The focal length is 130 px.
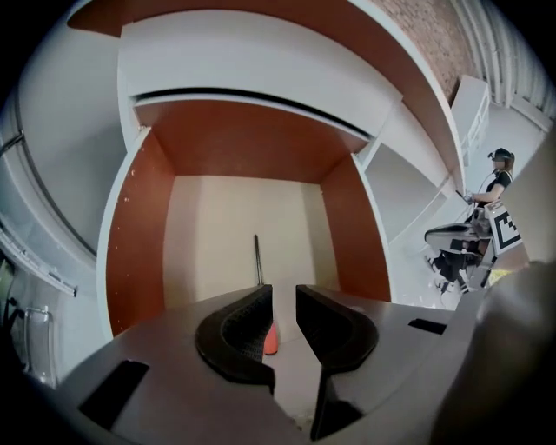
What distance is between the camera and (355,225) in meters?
0.178

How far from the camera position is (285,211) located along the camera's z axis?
217 mm

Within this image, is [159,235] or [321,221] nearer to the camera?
[159,235]

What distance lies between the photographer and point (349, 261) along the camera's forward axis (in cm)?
18.8

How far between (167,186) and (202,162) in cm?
6.6

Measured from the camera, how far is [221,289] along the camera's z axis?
0.158 m

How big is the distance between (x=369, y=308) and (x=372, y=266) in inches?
4.88

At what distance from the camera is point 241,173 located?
0.203 meters

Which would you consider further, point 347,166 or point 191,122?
point 347,166

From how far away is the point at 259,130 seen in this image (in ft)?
0.439

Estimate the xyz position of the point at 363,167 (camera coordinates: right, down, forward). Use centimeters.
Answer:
(12.7, -8.4, 17.5)

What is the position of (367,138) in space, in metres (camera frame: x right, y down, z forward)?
(0.123, -0.119, 0.150)

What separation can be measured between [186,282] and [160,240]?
6.6 centimetres

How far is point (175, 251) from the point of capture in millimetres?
152

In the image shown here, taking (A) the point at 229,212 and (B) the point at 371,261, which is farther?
(A) the point at 229,212

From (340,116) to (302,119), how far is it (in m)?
0.045

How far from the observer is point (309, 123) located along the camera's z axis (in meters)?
0.129
